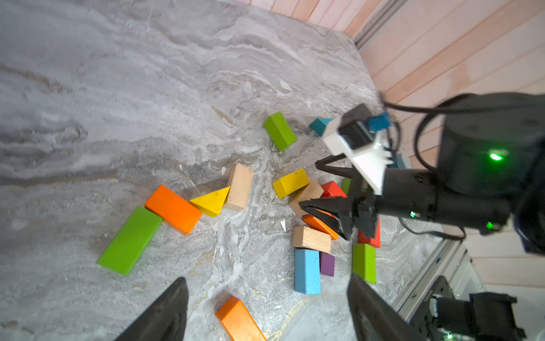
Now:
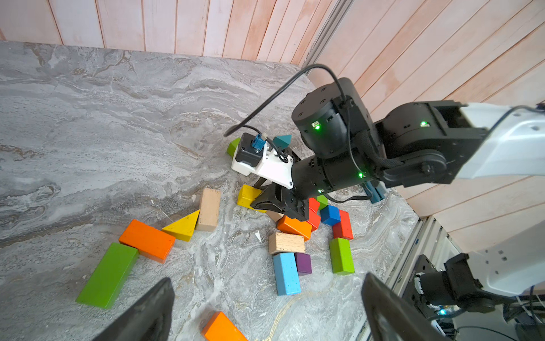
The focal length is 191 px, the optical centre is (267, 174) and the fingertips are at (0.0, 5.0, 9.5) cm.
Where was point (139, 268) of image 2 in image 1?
[161, 236]
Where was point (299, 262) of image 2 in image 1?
[323, 262]
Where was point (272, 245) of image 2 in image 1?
[296, 238]
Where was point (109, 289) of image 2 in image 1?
[131, 256]
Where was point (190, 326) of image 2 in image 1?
[205, 305]
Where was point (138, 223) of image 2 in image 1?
[166, 190]
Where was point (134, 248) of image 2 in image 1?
[159, 216]
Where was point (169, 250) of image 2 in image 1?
[194, 225]
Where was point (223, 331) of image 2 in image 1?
[238, 318]
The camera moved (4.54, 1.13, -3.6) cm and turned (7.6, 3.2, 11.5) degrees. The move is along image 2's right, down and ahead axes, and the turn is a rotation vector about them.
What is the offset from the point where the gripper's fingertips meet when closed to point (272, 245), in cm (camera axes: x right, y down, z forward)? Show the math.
Same point in image 1: (296, 238)
Lens distortion: small
With the camera's turn undone = (296, 238) rotated by (-7.6, -3.2, -11.5) degrees = (302, 260)
Parallax in x = 302 - 272 = 30 px
Pixels from centre = 302 - 267 = 35 px
Depth = (focal length * move right - pixels from centre * move ahead) / parallax = (191 * 4.54 - 35 * (-3.6)) / 30 = (867.14 - (-126)) / 30 = 993.14 / 30 = 33.1 cm
Right of the camera ≈ 0.8 cm
Down from the camera ≈ 11.5 cm
From the fingertips = (right, down, depth) - fingertips = (0.8, 11.5, 33.1) - (0.0, 5.0, 9.5) = (0.8, 6.5, 23.6) cm
Would closing now pinch that exact spot? no
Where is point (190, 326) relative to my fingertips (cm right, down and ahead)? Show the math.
Same point in image 1: (205, 305)
Lens distortion: small
With the camera's turn undone = (205, 305) rotated by (-7.6, -3.2, -11.5) degrees = (219, 362)
Parallax in y = 362 - 326 = 36 px
Pixels from centre = 362 - 174 = 188 px
Depth = (focal length * move down - pixels from centre * move ahead) / parallax = (191 * 1.13 - 188 * (-3.6)) / 36 = (215.83 - (-676.8)) / 36 = 892.63 / 36 = 24.8 cm
Right of the camera ≈ -10.0 cm
Down from the camera ≈ 18.5 cm
From the fingertips = (right, down, depth) - fingertips = (-10.0, 18.5, 24.8) - (0.0, 5.0, 9.5) = (-10.0, 13.5, 15.3) cm
Would closing now pinch that exact spot? no
